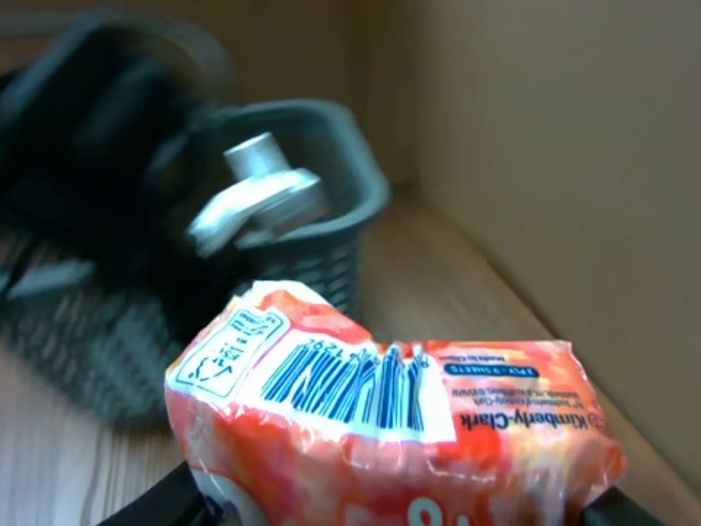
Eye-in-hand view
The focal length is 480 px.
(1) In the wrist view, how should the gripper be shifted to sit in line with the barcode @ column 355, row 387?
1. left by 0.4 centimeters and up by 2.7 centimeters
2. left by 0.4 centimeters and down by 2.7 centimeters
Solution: 1. left by 0.4 centimeters and up by 2.7 centimeters
